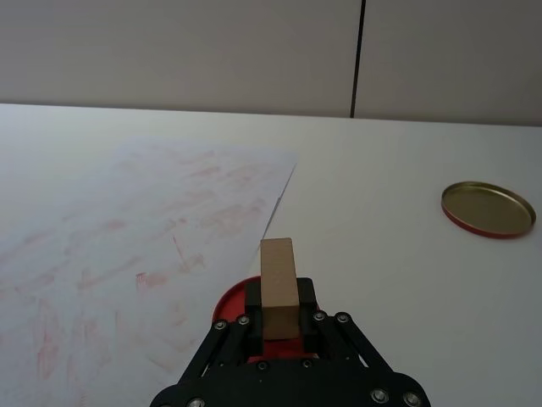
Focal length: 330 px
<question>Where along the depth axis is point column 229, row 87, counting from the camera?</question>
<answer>421 mm.</answer>
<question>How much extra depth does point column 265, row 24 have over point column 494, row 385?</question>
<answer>198 mm.</answer>
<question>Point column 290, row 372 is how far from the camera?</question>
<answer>109 mm.</answer>
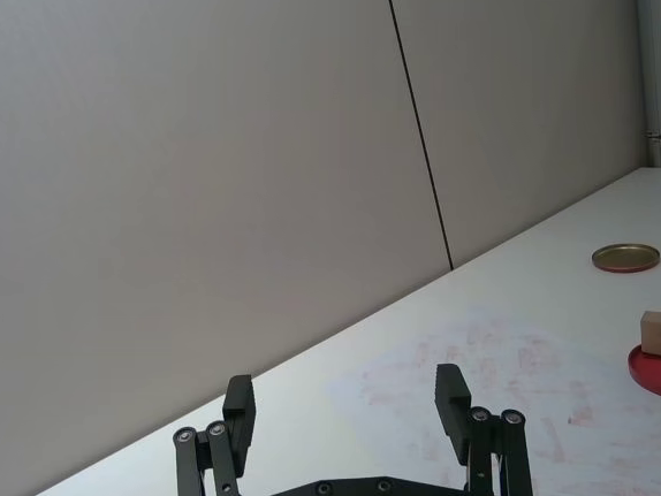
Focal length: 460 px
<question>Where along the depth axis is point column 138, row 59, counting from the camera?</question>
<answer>402 mm.</answer>
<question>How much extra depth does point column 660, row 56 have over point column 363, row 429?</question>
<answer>332 mm.</answer>
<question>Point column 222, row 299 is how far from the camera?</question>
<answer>478 mm.</answer>
